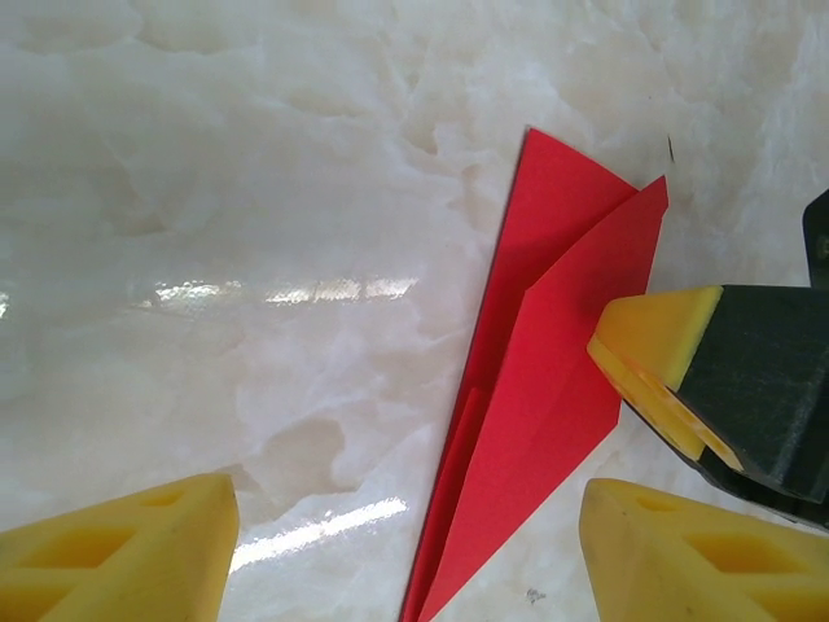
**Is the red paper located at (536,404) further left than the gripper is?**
no

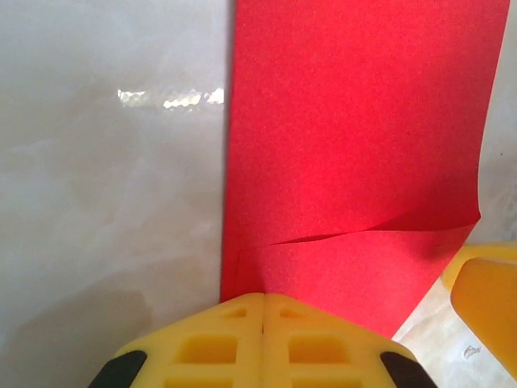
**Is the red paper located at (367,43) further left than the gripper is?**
no

